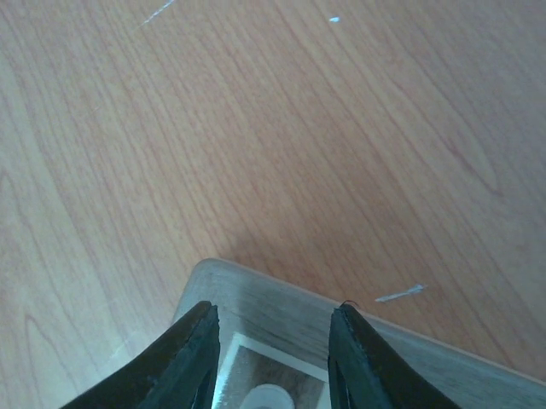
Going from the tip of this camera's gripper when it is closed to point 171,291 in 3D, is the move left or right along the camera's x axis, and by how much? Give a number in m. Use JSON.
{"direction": "left", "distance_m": 0.044}

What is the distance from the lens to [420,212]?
13.8 cm

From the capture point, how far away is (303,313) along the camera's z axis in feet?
0.364

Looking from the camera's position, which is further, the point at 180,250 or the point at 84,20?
the point at 84,20

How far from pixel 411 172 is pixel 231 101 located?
0.086 meters

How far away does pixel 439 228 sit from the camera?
0.448ft

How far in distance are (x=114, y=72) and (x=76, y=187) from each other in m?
0.060

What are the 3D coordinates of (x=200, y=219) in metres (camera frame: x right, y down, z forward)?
(-0.032, 0.007, 0.146)

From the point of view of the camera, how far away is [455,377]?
0.103m

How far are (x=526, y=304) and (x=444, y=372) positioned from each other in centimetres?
5.3

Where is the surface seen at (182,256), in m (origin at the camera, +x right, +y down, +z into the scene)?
(-0.039, 0.022, 0.143)

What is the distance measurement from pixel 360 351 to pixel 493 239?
10.0 centimetres

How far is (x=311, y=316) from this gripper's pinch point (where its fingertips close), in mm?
19

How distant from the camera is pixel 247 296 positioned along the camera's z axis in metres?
0.114

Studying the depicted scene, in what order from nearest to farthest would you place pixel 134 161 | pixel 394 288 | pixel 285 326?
pixel 285 326 < pixel 394 288 < pixel 134 161

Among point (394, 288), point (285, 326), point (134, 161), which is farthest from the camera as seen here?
point (134, 161)

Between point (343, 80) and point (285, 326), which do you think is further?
point (343, 80)

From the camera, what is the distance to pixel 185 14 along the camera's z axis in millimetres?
167

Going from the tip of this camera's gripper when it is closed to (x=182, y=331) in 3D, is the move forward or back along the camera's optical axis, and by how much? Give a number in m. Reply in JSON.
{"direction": "back", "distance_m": 0.023}

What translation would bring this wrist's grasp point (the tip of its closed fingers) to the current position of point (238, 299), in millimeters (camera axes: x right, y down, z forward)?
(-13, -1, 19)

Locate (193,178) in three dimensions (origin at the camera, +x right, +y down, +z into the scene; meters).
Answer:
(-0.036, -0.011, 0.150)

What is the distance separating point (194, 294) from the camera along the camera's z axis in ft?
0.379

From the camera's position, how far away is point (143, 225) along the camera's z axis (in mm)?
147

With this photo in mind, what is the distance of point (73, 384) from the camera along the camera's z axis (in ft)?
0.449

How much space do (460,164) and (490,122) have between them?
2.4 centimetres

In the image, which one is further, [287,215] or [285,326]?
[287,215]

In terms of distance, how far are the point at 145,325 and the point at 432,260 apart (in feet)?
0.397
